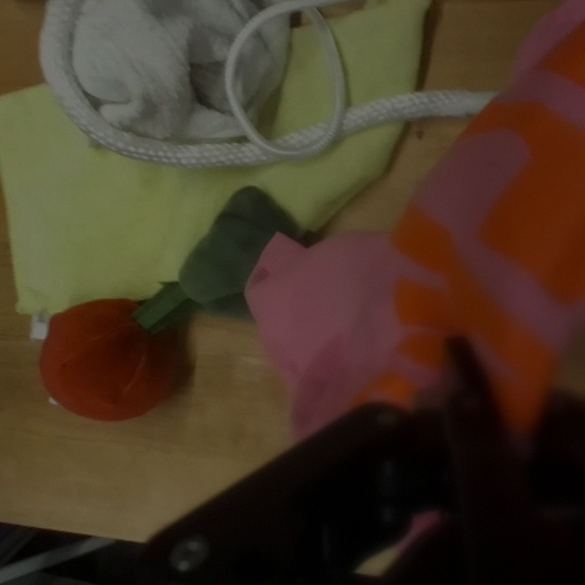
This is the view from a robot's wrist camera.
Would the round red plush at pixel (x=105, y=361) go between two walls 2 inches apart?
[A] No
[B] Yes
[A]
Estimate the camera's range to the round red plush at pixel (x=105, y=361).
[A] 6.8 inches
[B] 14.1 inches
[B]
